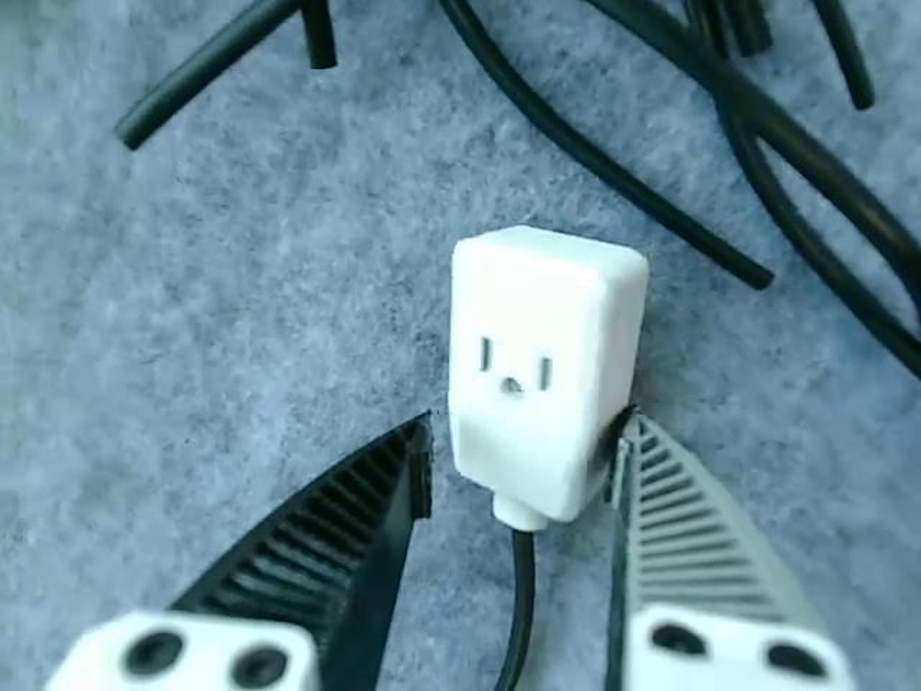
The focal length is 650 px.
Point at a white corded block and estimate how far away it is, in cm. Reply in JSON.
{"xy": [549, 303], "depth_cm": 10.5}
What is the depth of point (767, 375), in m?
0.13
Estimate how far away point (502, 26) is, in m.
0.13
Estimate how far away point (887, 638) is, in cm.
13.6
